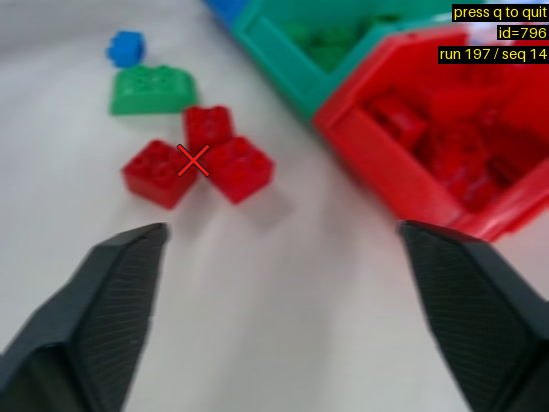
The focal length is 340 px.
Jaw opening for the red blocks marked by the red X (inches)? The width across the red blocks marked by the red X works out to 1.4 in.
